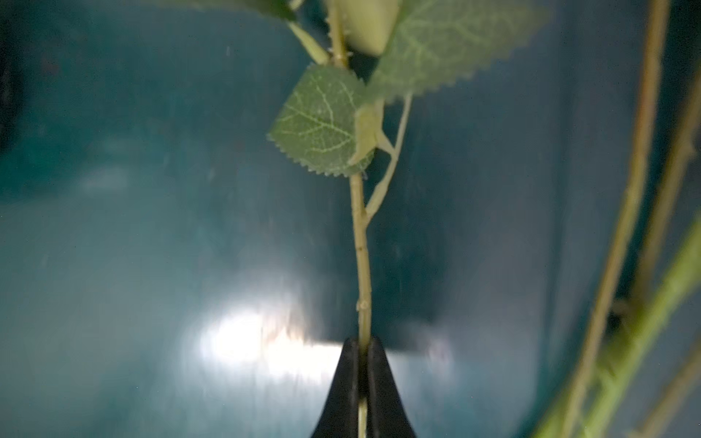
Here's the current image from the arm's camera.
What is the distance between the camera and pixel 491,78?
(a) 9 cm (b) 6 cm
(a)

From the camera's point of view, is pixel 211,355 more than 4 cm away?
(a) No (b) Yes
(b)

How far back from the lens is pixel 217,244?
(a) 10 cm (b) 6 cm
(a)

